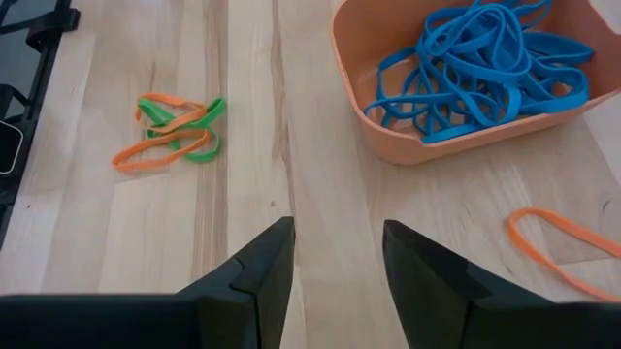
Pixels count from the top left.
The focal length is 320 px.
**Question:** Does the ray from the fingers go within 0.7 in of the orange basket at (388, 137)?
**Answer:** no

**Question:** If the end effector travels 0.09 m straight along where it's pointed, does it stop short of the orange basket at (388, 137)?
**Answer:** no

